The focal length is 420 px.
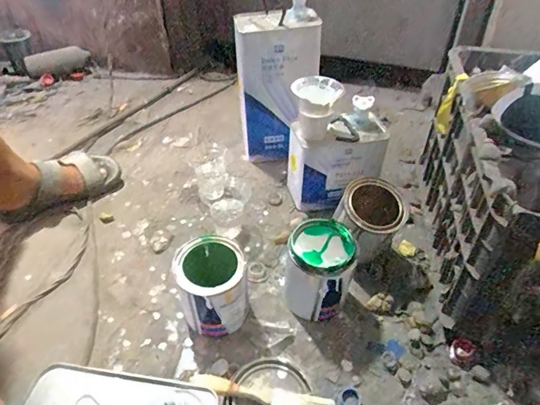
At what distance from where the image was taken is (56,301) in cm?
71.8

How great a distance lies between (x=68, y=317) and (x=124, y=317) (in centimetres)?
9.7

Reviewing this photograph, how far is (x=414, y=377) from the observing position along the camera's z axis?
0.634 m

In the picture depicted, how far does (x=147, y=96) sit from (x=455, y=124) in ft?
2.862

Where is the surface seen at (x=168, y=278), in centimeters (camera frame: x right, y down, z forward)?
(-18.3, 13.6, 74.6)

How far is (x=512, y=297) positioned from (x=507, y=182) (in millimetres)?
177

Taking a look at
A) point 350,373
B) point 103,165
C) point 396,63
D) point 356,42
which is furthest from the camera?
point 356,42

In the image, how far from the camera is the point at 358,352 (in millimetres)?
665

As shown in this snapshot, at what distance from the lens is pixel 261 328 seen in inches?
26.85

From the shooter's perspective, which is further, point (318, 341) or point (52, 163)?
point (52, 163)

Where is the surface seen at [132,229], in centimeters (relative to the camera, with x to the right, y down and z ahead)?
(-28.0, 5.5, 84.2)

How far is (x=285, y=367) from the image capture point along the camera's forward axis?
50.8 centimetres

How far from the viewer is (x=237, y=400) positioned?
0.478m

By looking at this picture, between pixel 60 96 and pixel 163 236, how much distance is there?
71.7 cm

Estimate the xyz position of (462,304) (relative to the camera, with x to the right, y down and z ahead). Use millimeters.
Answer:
(301, 159, 660)

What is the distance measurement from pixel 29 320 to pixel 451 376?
0.678m

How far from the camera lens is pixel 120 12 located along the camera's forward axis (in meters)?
1.209

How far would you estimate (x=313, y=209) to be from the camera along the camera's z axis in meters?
0.852

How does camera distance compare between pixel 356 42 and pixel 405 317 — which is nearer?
pixel 405 317

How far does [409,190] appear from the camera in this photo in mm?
946

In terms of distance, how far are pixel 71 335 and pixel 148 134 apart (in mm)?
579

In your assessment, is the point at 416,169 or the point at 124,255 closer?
the point at 124,255

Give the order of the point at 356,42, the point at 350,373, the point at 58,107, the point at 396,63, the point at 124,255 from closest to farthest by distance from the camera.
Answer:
the point at 350,373 → the point at 124,255 → the point at 58,107 → the point at 396,63 → the point at 356,42
